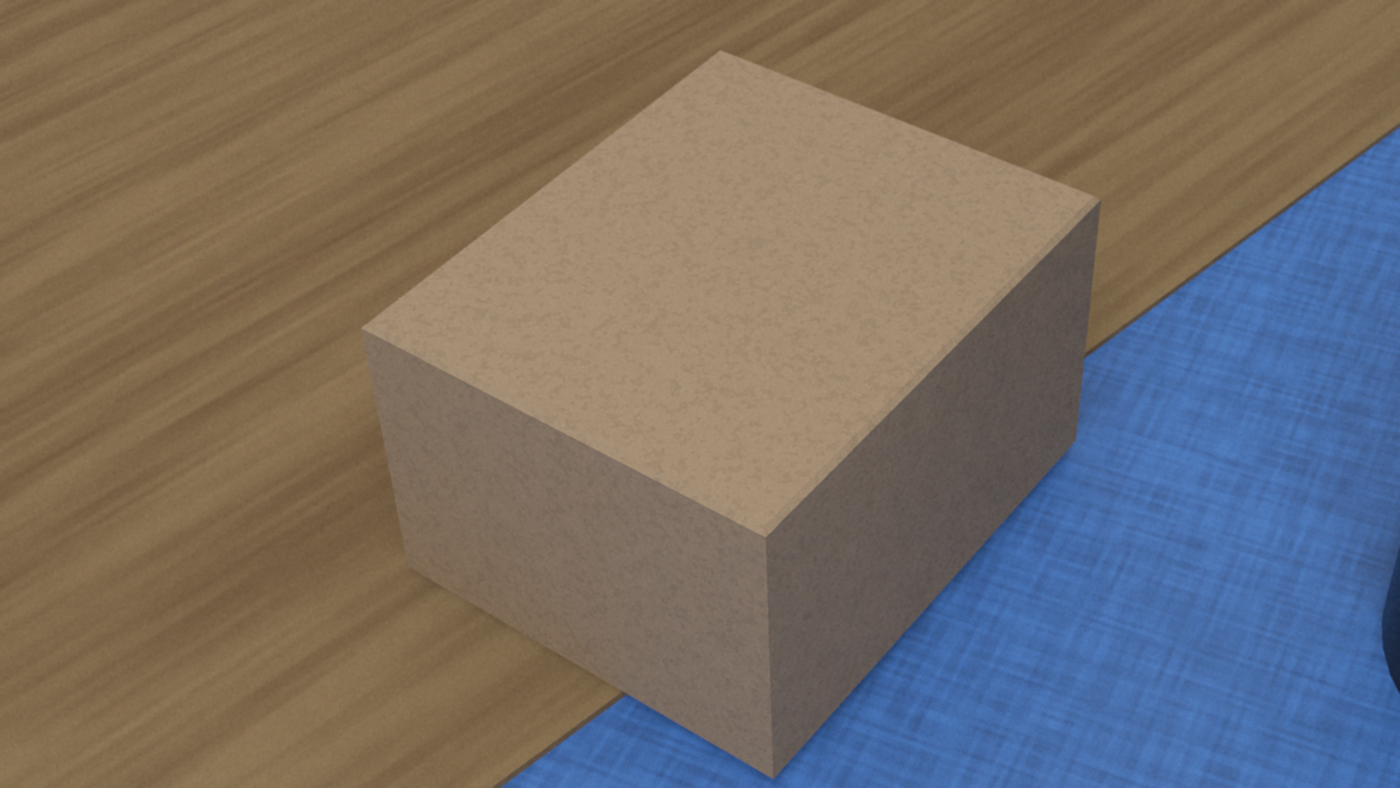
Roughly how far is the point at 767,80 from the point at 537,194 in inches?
1.67

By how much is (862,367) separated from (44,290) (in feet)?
0.542

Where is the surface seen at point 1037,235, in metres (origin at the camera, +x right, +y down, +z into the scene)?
(0.046, -0.022, 0.293)

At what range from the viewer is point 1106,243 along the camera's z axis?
368mm

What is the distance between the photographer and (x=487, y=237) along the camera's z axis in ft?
0.978

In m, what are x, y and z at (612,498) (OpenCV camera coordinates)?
(-0.011, 0.013, 0.271)

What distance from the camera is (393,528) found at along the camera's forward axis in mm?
325

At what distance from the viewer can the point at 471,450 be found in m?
0.287

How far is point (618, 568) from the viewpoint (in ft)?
0.919

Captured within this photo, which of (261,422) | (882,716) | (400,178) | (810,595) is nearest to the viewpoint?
(810,595)

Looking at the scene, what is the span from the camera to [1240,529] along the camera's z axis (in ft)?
1.047

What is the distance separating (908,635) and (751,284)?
0.057 meters

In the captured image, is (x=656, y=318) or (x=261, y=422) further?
(x=261, y=422)

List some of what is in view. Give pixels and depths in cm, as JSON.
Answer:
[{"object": "box", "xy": [737, 396], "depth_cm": 27.2}]

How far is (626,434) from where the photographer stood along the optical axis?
268mm

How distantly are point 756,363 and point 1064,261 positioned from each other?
0.165 ft

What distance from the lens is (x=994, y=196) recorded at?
0.984 feet

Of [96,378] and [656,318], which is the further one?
[96,378]
